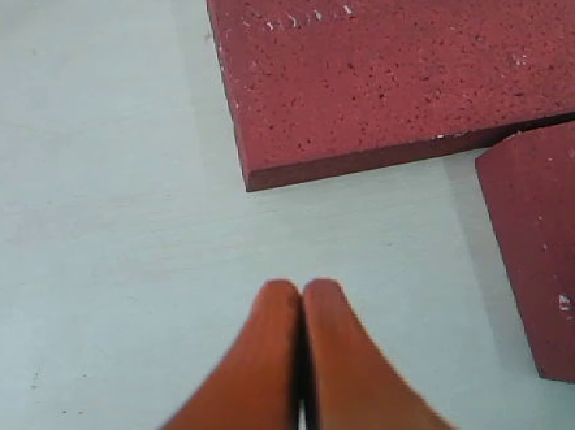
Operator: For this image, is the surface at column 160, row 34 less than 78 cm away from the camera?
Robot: Yes.
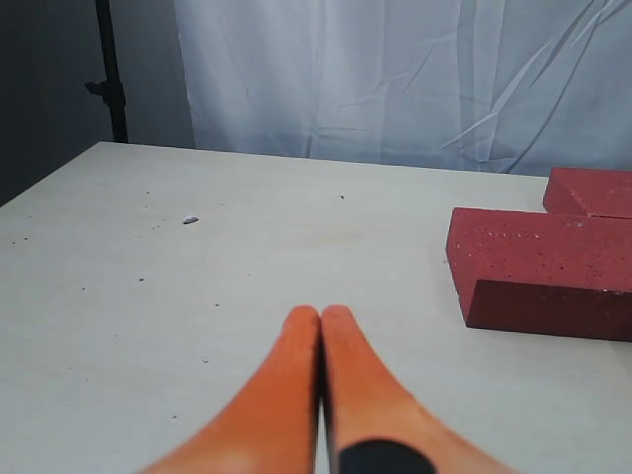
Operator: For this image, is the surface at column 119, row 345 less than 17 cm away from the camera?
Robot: No.
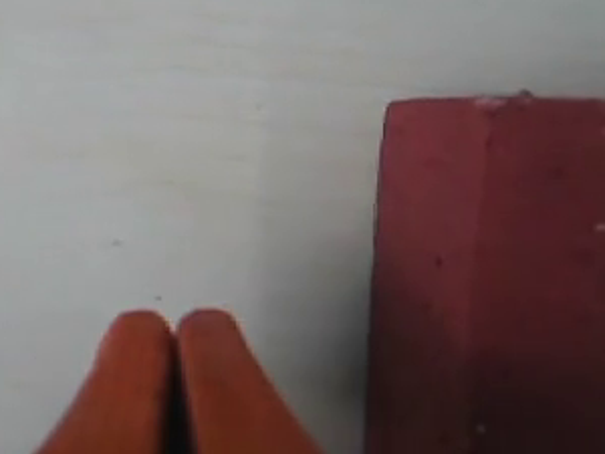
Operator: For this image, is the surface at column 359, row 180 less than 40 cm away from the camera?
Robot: Yes.
